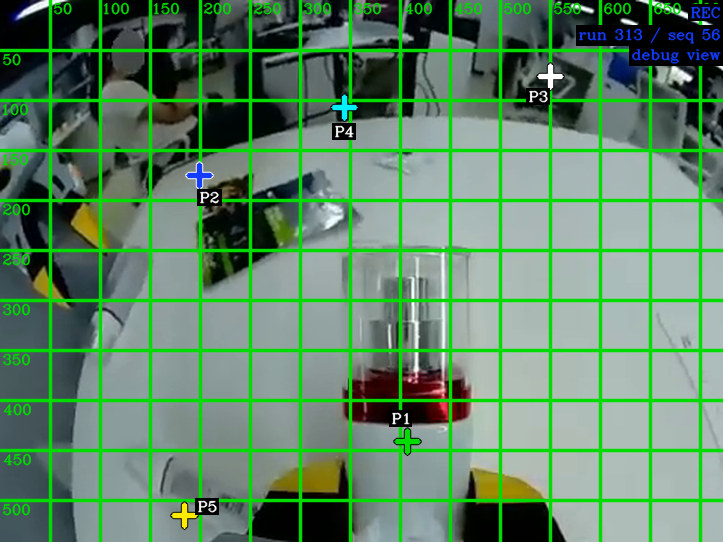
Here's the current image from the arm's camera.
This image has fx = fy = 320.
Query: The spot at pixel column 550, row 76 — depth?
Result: Roughly 1877 millimeters from the viewpoint.
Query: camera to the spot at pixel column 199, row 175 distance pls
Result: 410 millimeters.
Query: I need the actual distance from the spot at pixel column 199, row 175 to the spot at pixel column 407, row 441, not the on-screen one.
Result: Roughly 459 millimeters in a straight line.
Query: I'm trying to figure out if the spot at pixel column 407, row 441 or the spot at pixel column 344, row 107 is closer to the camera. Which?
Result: The spot at pixel column 407, row 441, by the look of it.
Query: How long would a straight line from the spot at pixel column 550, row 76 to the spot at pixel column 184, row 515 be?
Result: 2930 millimeters
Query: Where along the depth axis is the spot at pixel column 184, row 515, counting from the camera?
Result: Somewhere near 136 millimeters.
